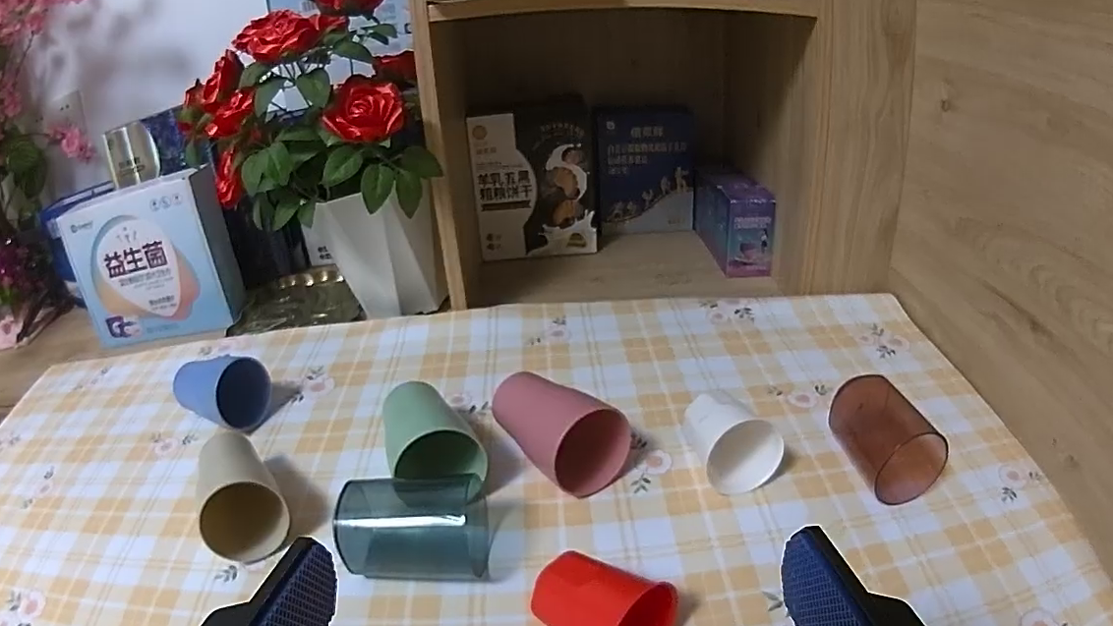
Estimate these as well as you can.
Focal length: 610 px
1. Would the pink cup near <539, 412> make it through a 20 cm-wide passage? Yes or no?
Yes
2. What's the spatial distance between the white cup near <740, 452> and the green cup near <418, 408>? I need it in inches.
About 9.7 in
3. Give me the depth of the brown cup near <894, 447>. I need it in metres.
About 0.386 m
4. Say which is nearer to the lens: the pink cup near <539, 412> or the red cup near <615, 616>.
The red cup
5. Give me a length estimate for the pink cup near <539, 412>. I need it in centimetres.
About 11.6 cm
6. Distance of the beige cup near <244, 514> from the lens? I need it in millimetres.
About 432 mm
